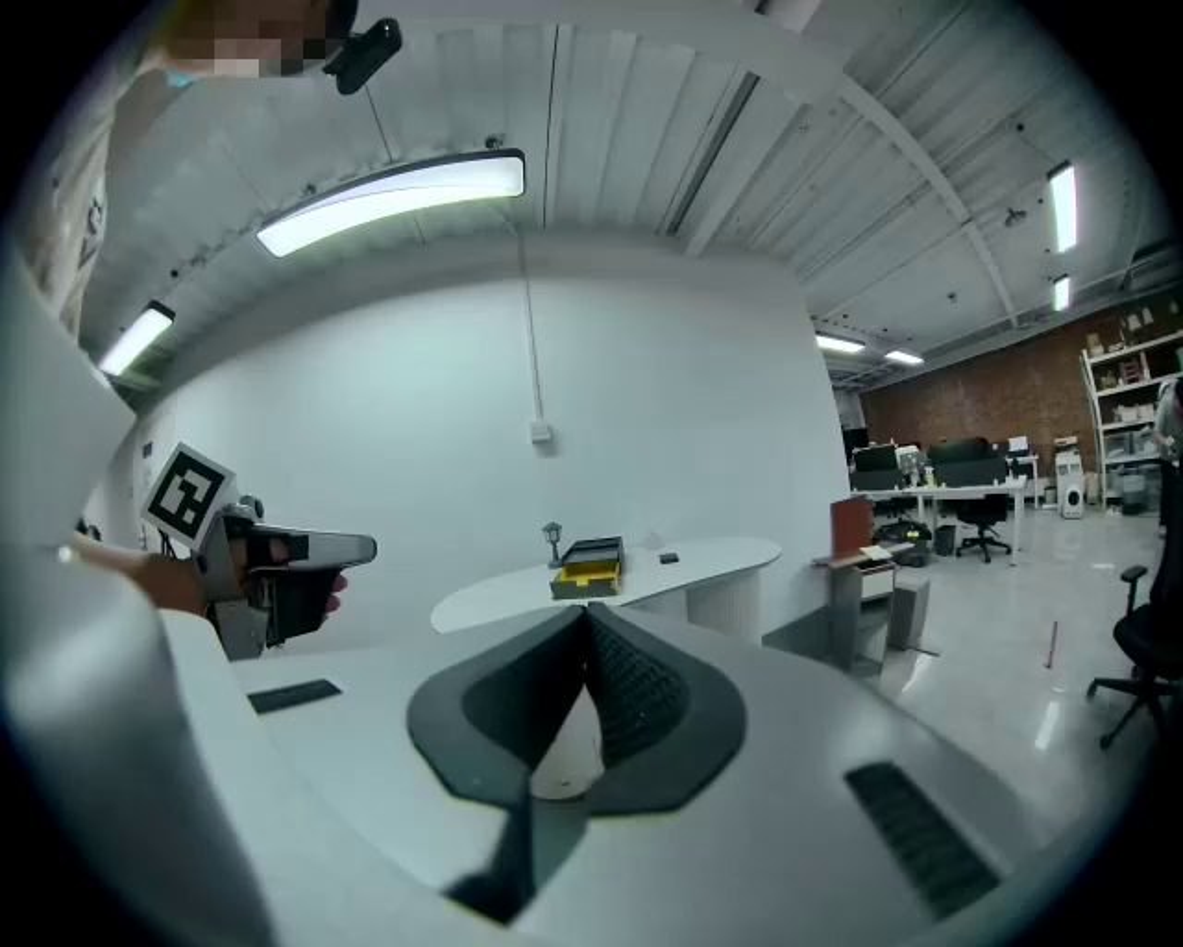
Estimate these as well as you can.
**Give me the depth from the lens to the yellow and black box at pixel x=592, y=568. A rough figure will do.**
~92 cm

